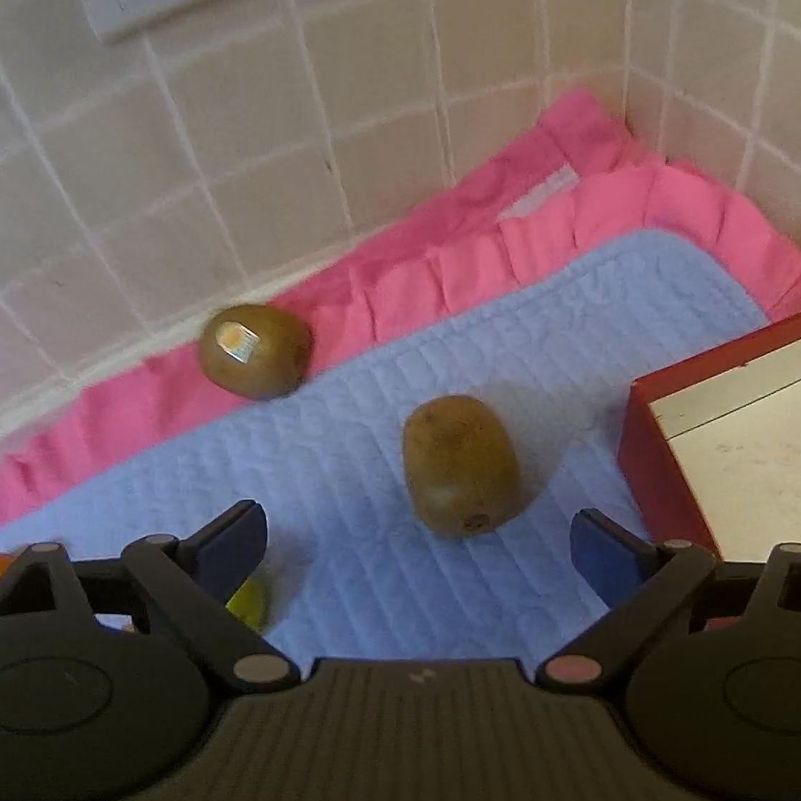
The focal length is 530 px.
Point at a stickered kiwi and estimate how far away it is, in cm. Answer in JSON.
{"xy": [253, 351], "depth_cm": 27.4}
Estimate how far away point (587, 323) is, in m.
0.298
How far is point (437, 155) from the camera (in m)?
0.316
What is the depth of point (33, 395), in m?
0.304
